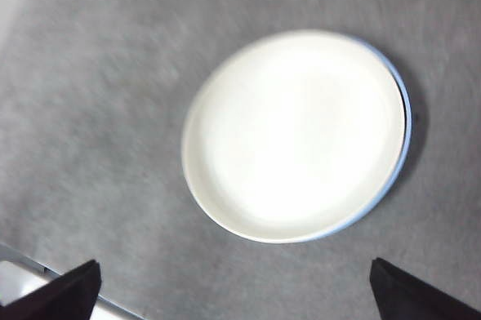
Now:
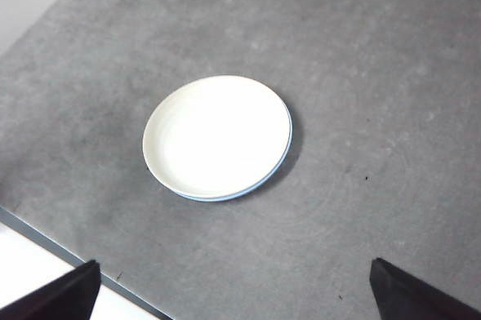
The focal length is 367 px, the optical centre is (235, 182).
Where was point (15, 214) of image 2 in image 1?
[35, 259]
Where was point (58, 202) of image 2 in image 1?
[69, 238]
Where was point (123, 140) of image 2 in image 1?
[113, 149]
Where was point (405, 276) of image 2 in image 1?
on the gripper
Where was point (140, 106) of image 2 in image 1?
[120, 102]
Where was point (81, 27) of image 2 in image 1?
[43, 27]
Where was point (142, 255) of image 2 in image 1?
[162, 284]
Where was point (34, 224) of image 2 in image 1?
[54, 268]
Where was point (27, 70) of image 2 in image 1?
[8, 96]
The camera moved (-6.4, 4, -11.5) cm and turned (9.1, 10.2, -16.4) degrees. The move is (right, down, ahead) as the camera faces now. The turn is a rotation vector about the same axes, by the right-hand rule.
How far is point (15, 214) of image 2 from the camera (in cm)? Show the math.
In image 1: (35, 259)
Lens distortion: small
Corrected for the turn = (35, 259) rotated by (-9.1, -10.2, 16.4) degrees = (-95, 255)
Disparity in x = -95 - 15 = -110 px
Pixels from centre = -95 - 235 = -330 px
Depth = (focal length · move right - pixels from centre · move ahead) / disparity = (367 · (-6.4) - (-330) · (-11.5)) / (-110) = (-2348.8 - 3795) / (-110) = -6143.8 / (-110) = 55.9 cm
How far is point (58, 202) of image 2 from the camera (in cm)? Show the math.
In image 1: (69, 238)
Lens distortion: small
Corrected for the turn = (69, 238) rotated by (-9.1, -10.2, 16.4) degrees = (-43, 241)
Disparity in x = -43 - 58 = -101 px
Pixels from centre = -43 - 235 = -278 px
Depth = (focal length · move right - pixels from centre · move ahead) / disparity = (367 · (-6.4) - (-278) · (-11.5)) / (-101) = (-2348.8 - 3197) / (-101) = -5545.8 / (-101) = 54.9 cm
